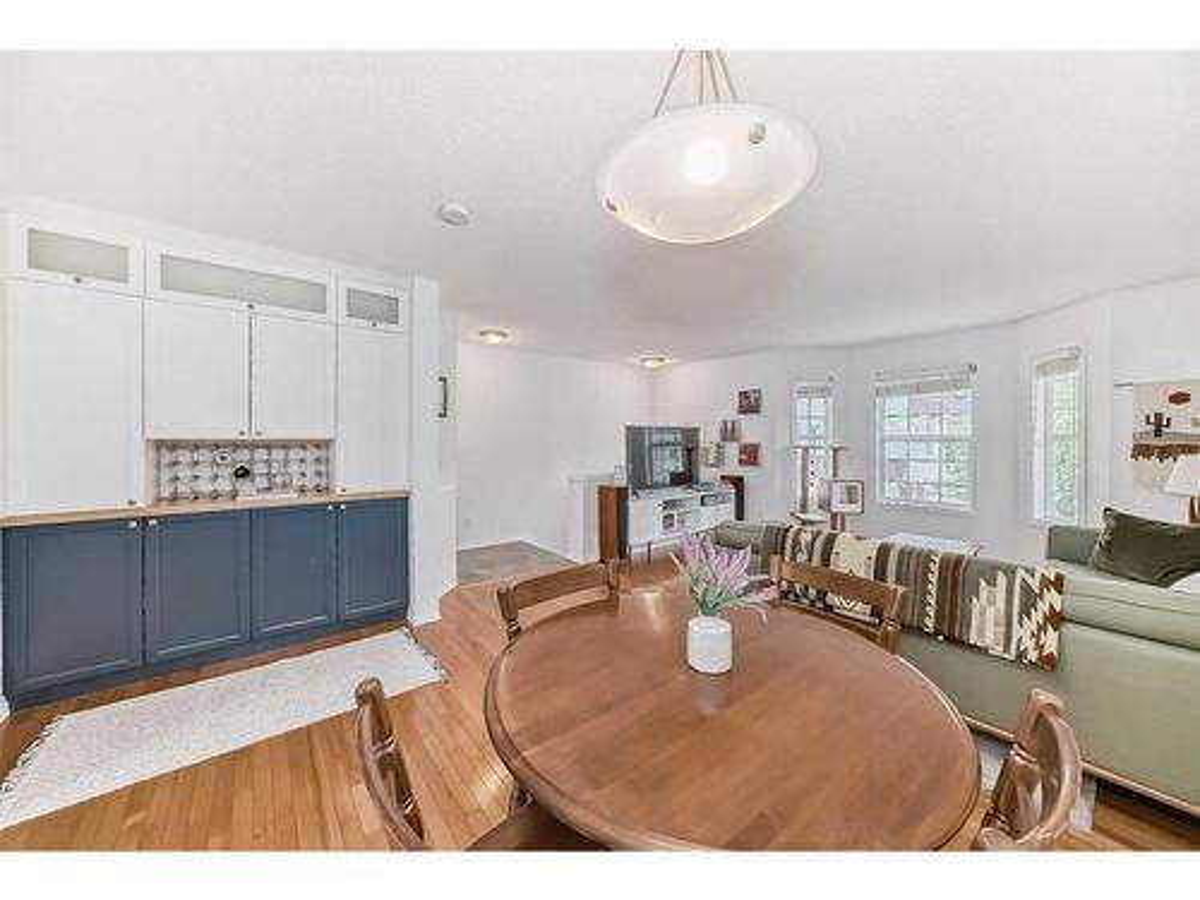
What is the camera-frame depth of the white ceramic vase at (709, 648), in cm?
109.1
